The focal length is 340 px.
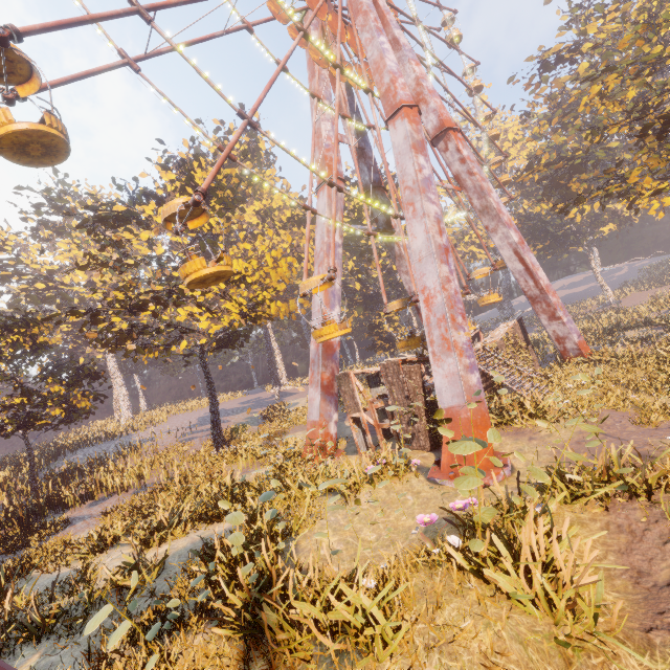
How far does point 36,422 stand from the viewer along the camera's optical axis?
20.1 metres

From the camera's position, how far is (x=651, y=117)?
685 inches

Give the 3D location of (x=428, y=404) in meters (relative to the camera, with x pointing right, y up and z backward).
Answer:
(3.86, -2.87, -13.81)

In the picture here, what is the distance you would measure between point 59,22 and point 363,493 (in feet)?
53.5

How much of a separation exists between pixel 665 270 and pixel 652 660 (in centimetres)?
7685

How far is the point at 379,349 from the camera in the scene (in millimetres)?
44094

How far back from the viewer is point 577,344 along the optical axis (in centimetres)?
2023

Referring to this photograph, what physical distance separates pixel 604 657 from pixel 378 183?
2412 centimetres

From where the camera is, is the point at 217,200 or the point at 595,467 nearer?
the point at 595,467

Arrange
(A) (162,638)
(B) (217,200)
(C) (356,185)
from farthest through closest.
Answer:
(C) (356,185), (B) (217,200), (A) (162,638)

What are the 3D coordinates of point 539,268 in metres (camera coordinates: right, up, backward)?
(12.16, 3.95, -19.91)

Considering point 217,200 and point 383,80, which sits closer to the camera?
point 383,80

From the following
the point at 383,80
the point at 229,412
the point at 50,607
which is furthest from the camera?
the point at 229,412

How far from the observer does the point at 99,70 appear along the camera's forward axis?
1164cm

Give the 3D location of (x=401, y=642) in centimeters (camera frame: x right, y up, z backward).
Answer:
(91, -423, -461)

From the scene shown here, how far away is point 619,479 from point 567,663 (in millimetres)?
4601

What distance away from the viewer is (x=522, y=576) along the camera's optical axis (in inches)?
190

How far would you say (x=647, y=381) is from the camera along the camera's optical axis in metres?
14.5

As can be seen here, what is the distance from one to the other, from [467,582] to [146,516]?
14.6 meters

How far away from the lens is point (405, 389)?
13.4m

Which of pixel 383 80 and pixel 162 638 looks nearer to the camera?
pixel 162 638

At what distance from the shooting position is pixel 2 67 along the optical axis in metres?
9.11

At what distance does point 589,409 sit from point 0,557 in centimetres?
2471
